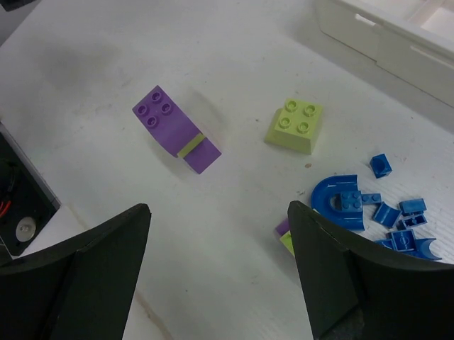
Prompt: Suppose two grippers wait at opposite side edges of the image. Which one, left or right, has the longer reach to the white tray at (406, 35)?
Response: left

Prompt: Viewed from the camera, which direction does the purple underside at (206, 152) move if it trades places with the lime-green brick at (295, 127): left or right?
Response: right

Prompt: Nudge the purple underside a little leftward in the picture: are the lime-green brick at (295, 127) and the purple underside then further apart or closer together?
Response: further apart

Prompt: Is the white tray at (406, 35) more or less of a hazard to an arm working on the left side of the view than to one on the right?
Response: less

